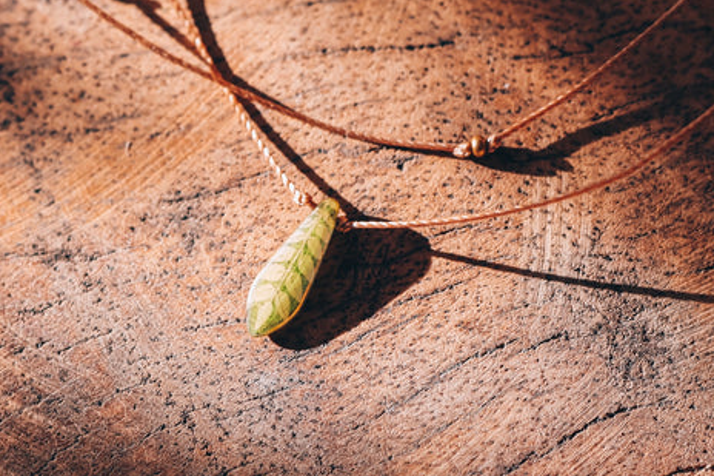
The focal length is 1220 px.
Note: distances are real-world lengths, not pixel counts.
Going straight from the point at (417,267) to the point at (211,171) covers 2.5 cm.
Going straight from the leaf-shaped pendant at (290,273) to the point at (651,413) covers 3.9 cm.
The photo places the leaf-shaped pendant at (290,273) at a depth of 12.4 cm.
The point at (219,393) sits 12.4 cm from the camera.
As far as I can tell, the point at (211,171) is 13.7 cm from the camera.
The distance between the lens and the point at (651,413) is 12.2 cm.
